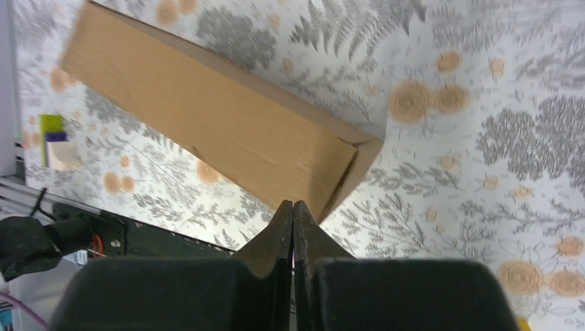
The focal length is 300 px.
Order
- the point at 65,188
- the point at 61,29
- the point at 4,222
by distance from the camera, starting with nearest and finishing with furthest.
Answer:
the point at 4,222 < the point at 61,29 < the point at 65,188

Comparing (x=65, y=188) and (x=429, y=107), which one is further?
(x=65, y=188)

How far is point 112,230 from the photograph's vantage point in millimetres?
533

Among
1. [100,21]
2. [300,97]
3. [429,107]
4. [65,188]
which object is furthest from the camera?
[65,188]

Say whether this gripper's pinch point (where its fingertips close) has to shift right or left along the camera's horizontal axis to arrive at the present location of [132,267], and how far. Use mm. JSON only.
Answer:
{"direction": "left", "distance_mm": 17}

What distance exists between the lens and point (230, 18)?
0.396 m

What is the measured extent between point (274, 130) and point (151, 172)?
37.0 cm

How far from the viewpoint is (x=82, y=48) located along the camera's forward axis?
0.812ft

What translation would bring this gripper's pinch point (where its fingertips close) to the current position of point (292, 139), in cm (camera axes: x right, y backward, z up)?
(-0.1, -4.0, 3.7)

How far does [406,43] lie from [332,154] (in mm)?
214

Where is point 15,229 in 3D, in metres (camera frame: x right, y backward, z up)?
(-0.420, -0.443, -0.090)

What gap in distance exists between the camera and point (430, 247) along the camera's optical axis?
13.48 inches

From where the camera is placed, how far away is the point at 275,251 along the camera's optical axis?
82mm

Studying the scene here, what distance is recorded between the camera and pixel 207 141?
211 mm

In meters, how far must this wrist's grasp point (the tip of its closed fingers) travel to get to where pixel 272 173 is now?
0.051

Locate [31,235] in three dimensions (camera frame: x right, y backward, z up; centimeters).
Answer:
(-40.2, -45.0, -10.1)

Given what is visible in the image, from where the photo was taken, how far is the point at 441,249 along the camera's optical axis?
33.9 cm

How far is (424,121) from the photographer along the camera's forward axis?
327 mm

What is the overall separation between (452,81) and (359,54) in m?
0.104

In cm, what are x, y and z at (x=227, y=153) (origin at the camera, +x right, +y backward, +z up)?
(-4.7, -20.6, 1.1)

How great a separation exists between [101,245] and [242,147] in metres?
0.499

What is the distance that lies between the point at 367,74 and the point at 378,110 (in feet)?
0.141

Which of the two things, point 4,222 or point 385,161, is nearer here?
point 385,161

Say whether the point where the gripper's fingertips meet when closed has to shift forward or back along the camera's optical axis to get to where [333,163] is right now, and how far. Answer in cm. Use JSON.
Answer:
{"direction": "forward", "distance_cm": 3.2}

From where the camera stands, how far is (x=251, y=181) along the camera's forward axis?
0.202m

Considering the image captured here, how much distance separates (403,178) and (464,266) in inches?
12.89

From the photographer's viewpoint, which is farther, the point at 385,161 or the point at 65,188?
the point at 65,188
